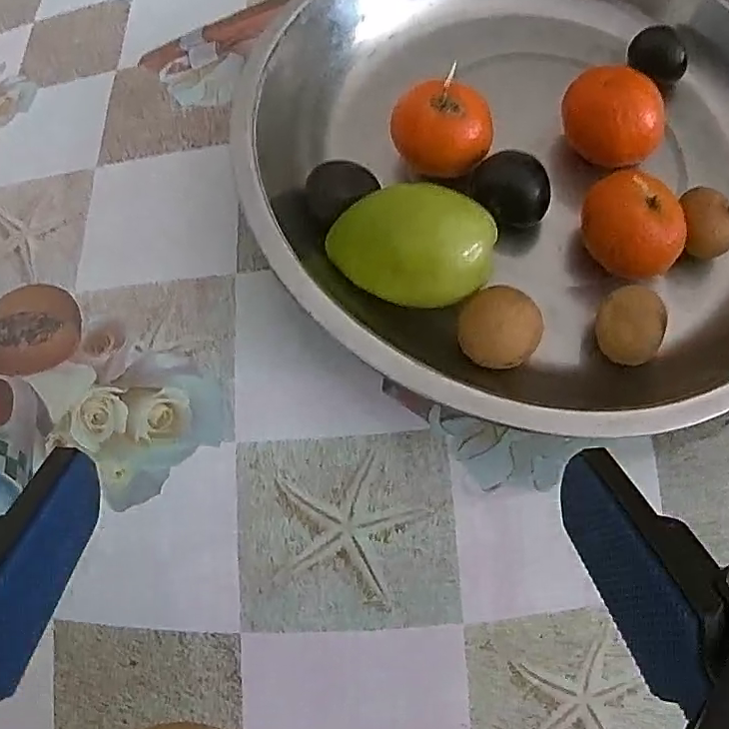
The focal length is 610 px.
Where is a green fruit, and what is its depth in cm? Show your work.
Position in the image: (419, 246)
Edges: (329, 230), (492, 257)
Size in pixels = √((492 − 329)² + (257 − 230)²) = 165 px
Real size ≈ 5.1 cm
Distance from the camera = focal length × real size / size in pixels = 610 × 5.1 / 165 = 18.9 cm
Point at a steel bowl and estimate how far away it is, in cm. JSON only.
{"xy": [519, 7], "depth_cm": 25.5}
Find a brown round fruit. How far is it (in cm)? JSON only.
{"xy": [630, 323], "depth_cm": 17.1}
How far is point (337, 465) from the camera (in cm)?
18.2
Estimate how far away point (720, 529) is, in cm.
15.3
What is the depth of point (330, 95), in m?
0.24
